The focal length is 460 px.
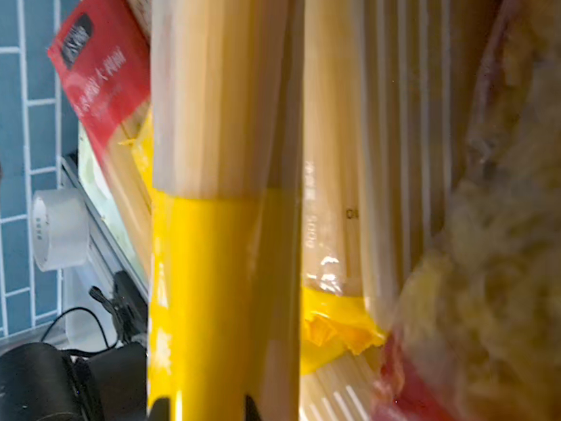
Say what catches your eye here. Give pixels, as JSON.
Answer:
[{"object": "long yellow spaghetti pack", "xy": [211, 15]}]

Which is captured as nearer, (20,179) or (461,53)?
(461,53)

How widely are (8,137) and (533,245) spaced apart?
562 millimetres

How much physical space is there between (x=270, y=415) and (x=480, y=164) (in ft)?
0.248

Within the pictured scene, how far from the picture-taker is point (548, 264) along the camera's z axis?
0.102 metres

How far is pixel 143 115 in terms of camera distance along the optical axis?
272 millimetres

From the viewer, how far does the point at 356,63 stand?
150 mm

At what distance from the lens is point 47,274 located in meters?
0.652

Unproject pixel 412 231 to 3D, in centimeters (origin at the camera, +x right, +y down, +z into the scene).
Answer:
(3.8, 0.5, 14.8)

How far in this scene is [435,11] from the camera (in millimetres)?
132

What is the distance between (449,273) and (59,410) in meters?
0.289

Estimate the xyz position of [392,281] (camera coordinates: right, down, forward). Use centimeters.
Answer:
(3.3, 2.0, 15.6)

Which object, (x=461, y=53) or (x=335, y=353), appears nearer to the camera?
(x=461, y=53)

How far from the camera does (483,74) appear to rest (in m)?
0.122

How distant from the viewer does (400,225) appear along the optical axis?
15.0cm

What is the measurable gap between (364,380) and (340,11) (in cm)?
12.9

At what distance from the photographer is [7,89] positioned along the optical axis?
1.569ft

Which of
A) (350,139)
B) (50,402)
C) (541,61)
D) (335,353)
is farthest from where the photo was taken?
(50,402)
